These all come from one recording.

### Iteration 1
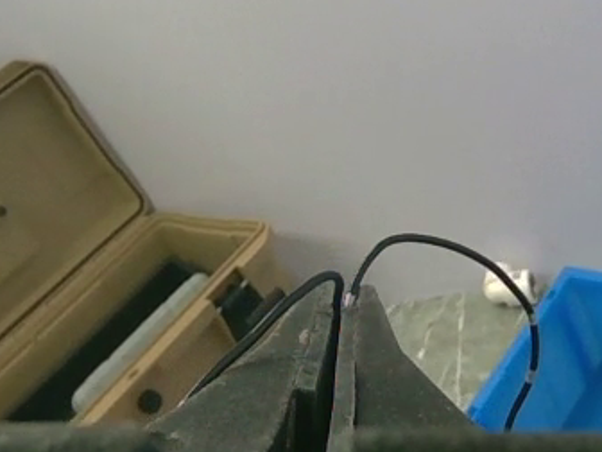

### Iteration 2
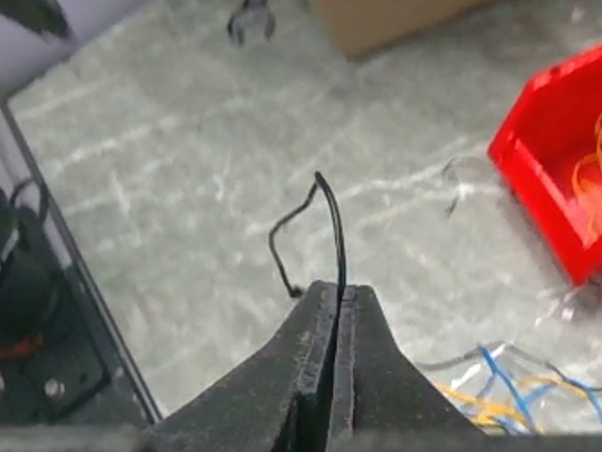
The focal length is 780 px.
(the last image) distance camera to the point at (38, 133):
74.0 cm.
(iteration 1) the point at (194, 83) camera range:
86.6 cm.
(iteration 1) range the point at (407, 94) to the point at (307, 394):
70.5 cm.
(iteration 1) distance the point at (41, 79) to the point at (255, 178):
27.7 cm.
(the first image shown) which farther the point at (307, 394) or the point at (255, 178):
The point at (255, 178).
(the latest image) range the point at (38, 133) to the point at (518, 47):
44.0 cm.
